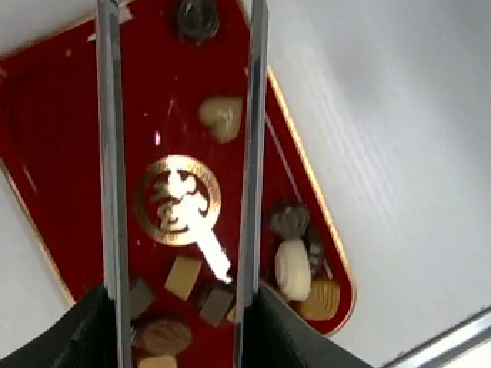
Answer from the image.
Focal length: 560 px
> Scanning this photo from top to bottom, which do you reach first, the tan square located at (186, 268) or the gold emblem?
The gold emblem
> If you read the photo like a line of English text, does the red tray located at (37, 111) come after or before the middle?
Before
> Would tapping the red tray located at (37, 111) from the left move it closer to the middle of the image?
Yes
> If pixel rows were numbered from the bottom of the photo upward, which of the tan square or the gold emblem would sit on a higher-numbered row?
The gold emblem
